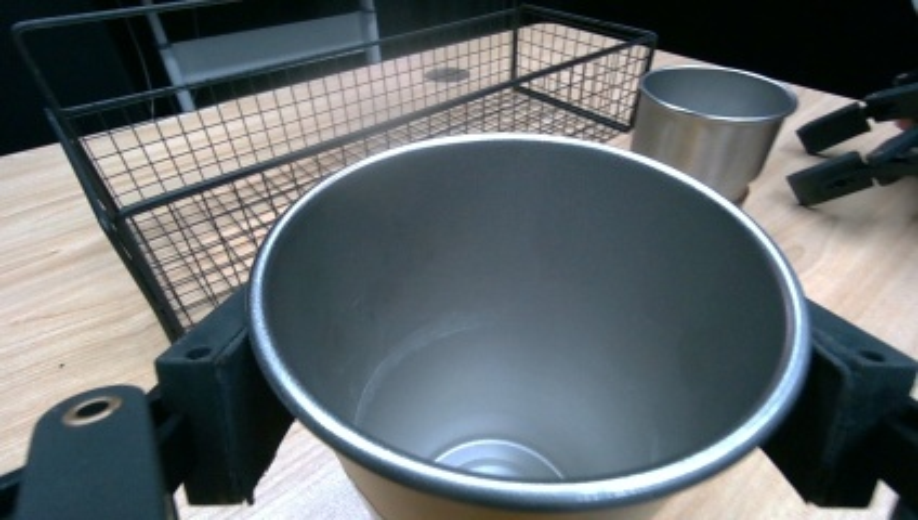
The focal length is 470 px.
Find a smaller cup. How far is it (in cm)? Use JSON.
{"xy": [689, 115], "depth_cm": 22.8}
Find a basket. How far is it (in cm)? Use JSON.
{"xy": [304, 124], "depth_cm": 42.1}
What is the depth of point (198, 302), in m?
0.248
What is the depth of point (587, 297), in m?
0.114
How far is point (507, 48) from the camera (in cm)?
58.9
